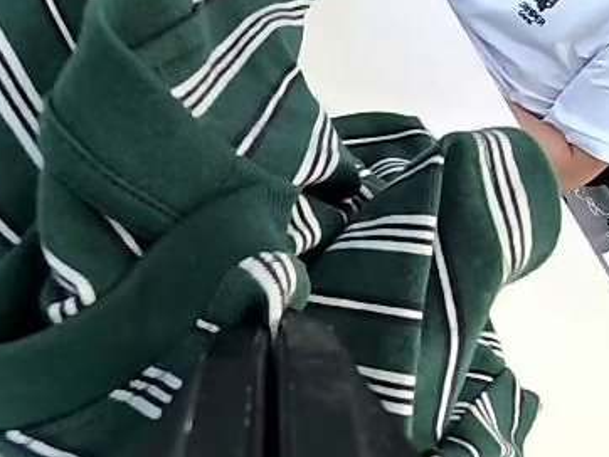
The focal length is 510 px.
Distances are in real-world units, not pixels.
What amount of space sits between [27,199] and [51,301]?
34 millimetres

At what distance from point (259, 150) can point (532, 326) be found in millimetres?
255

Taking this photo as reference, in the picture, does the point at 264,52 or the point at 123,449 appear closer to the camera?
the point at 123,449

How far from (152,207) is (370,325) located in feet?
0.198

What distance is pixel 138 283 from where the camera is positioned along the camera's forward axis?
10.0 centimetres

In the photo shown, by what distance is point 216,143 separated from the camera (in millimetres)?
108

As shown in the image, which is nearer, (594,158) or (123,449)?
(123,449)

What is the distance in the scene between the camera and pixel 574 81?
2.470 ft

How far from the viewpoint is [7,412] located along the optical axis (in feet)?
0.337

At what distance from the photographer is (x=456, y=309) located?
13.2 centimetres

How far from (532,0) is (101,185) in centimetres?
81.6

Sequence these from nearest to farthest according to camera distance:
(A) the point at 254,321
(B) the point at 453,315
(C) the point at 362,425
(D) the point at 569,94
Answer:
(C) the point at 362,425 < (A) the point at 254,321 < (B) the point at 453,315 < (D) the point at 569,94

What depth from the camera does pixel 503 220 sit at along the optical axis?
134 millimetres

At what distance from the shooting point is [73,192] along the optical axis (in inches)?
4.21

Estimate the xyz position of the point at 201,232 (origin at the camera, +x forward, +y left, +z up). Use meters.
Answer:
(0.101, 0.021, -0.001)

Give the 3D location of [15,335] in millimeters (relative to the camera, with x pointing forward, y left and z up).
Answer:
(108, 63, -23)

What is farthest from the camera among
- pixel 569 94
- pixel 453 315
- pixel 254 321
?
pixel 569 94

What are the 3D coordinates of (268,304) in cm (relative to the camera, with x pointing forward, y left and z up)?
(9.3, 0.7, -1.4)

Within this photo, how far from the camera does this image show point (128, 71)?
103mm

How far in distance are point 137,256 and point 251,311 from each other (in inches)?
1.13

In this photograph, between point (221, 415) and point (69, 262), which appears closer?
point (221, 415)

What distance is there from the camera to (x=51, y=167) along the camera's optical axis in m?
0.107

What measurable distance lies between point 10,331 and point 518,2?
83.8cm
